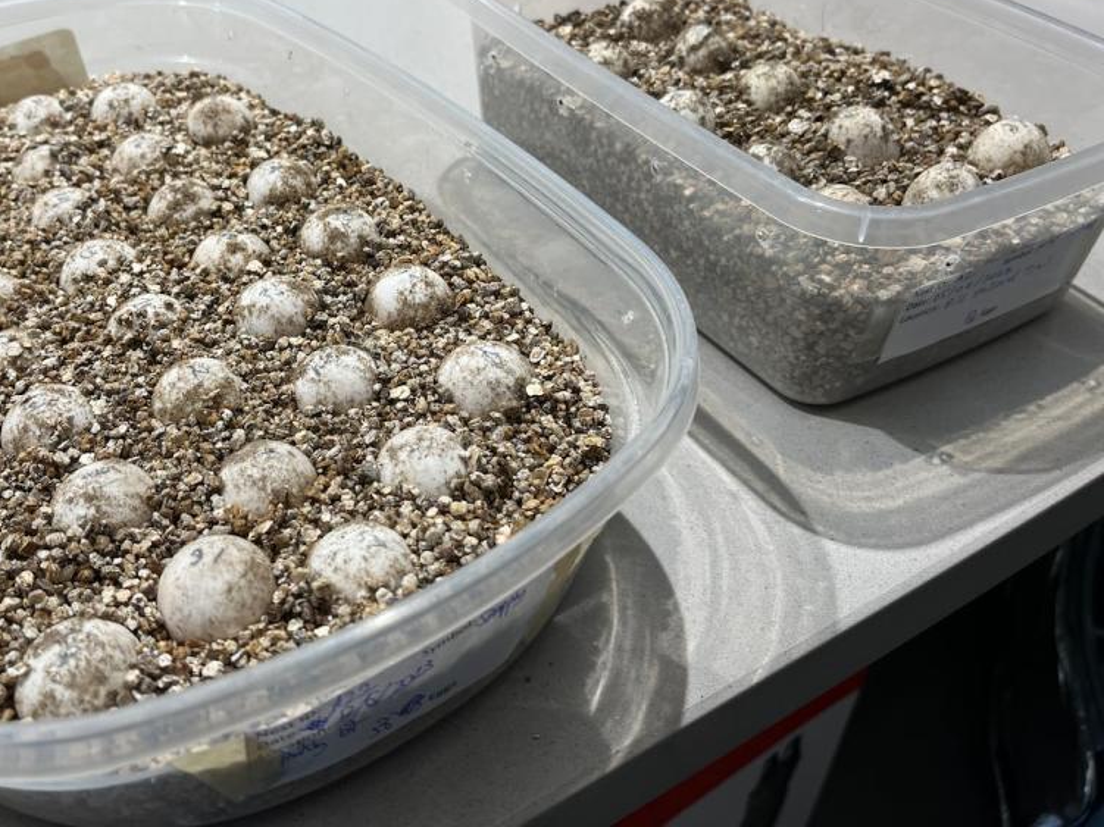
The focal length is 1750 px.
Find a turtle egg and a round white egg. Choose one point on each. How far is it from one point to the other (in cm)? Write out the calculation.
Turtle egg: pixel (75, 669), depth ≈ 40.0 cm
Round white egg: pixel (215, 588), depth ≈ 41.7 cm
Difference across the image ≈ 3.4 cm
Depth difference = 41.7 − 40.0 = 1.7 cm
Straight-line distance = √(difference across the image² + depth difference²) = √(3.4² + 1.7²) = 3.8 cm
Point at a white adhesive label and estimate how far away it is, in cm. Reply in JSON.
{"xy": [403, 688], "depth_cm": 38.8}
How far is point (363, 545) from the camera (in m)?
0.424
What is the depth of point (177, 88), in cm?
64.5
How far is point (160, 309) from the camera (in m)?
0.521
